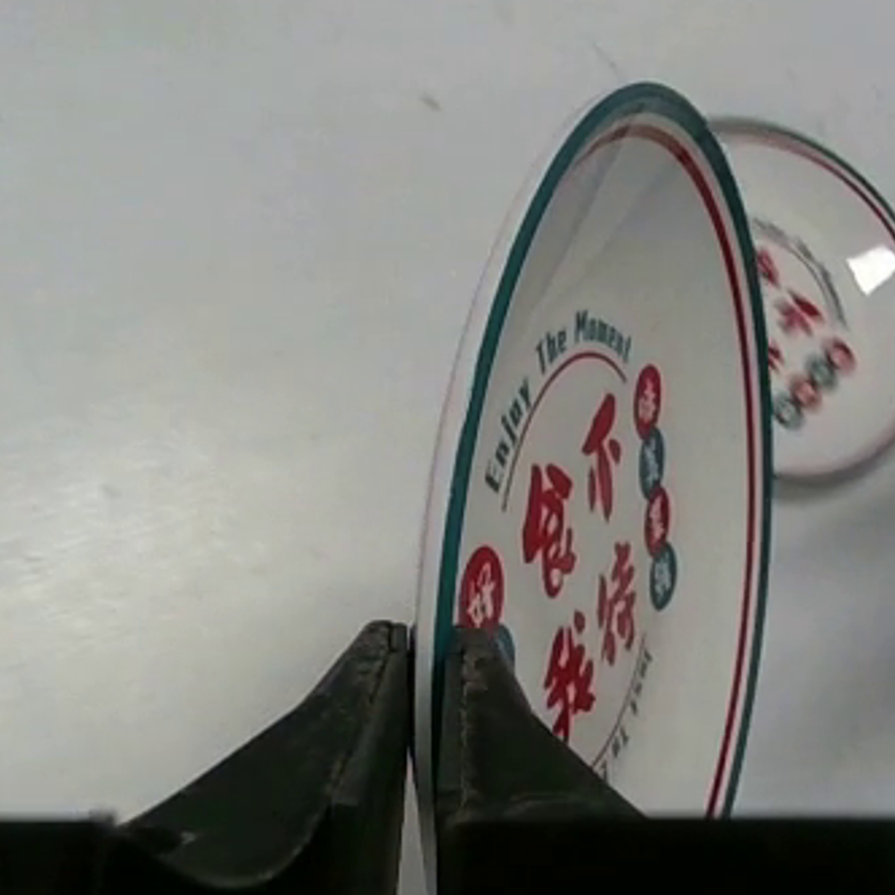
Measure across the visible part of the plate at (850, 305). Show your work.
Actual span ≈ 18.0 cm
Edges: (810, 141), (870, 467)
Apparent span = √((870 − 810)² + (467 − 141)²) = 331 px
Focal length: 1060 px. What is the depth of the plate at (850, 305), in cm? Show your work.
Distance from the camera = focal length × actual span ÷ apparent span = 1060 × 18.0 ÷ 331 = 57.6 cm
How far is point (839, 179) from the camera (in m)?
0.577
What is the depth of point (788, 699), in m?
0.515
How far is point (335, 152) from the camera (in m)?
0.503
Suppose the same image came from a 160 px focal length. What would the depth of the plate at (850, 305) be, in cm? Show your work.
Distance from the camera = focal length × actual span ÷ apparent span = 160 × 18.0 ÷ 331 = 8.7 cm
